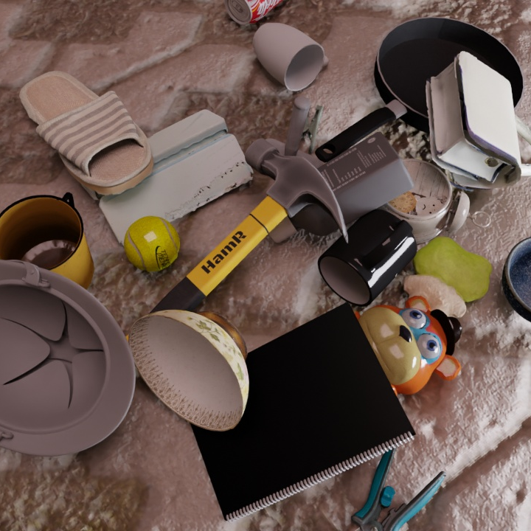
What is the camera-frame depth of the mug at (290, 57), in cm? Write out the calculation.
Edges: (255, 32), (316, 77)
Physical size across the line of sight ≈ 10.7 cm
Size in pixels = sqrt((316 - 255)^2 + (77 - 32)^2) = 76 px
Focal length ≈ 680 px
Distance = focal length * physical size / size in pixels = 680 * 10.7 / 76 = 95.7 cm
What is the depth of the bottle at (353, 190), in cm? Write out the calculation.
Edges: (279, 237), (400, 159)
Physical size across the line of sight ≈ 17.3 cm
Size in pixels = sqrt((400 - 279)^2 + (237 - 159)^2) = 144 px
Distance = focal length * physical size / size in pixels = 680 * 17.3 / 144 = 81.7 cm
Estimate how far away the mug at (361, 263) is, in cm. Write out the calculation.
Edges: (333, 292), (405, 220)
Physical size across the line of sight ≈ 11.6 cm
Size in pixels = sqrt((405 - 333)^2 + (292 - 220)^2) = 102 px
Distance = focal length * physical size / size in pixels = 680 * 11.6 / 102 = 77.3 cm
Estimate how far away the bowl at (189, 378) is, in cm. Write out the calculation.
Edges: (192, 311), (192, 424)
Physical size across the line of sight ≈ 11.4 cm
Size in pixels = 424 - 311 = 113 px
Distance = focal length * physical size / size in pixels = 680 * 11.4 / 113 = 68.6 cm
